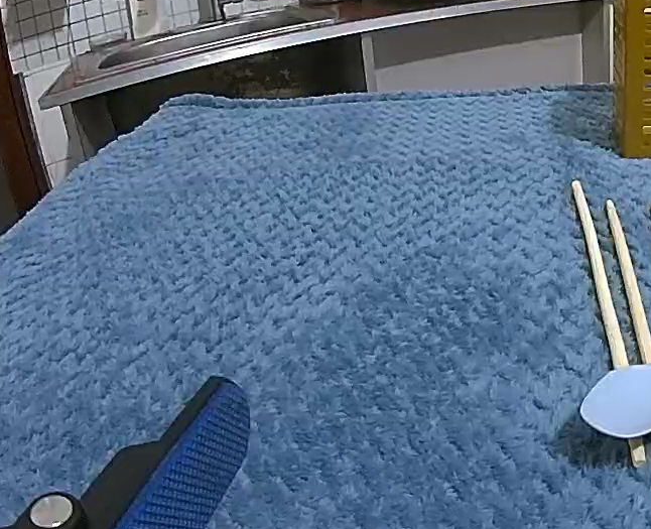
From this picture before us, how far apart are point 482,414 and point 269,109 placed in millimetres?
473

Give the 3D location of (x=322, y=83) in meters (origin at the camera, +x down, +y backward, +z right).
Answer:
(-0.367, -1.244, -0.014)

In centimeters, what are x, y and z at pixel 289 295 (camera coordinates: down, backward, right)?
(1.6, -32.0, -1.9)

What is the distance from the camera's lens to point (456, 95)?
0.580 metres

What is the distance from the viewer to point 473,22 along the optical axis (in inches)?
47.73

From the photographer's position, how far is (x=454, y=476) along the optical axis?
0.664ft

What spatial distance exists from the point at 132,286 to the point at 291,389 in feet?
0.474

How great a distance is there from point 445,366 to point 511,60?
3.917ft

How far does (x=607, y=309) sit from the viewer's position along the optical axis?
9.86 inches

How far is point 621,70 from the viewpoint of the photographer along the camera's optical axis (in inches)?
14.93

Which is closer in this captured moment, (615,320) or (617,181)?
(615,320)

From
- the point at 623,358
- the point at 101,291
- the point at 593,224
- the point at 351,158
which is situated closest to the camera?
the point at 623,358

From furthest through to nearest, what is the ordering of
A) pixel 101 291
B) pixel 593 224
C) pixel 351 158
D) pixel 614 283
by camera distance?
pixel 351 158 > pixel 101 291 > pixel 593 224 > pixel 614 283

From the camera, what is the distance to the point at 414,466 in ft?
0.690

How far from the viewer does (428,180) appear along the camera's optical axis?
0.413 m

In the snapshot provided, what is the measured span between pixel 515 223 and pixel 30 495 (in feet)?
0.945

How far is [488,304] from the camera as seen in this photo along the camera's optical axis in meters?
0.282

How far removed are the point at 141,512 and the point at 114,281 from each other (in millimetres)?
299

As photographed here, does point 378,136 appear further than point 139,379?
Yes

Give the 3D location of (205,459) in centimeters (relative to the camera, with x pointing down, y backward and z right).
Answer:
(3.3, -10.3, -2.2)

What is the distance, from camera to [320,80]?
1.241m

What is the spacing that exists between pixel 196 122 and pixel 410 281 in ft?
1.243
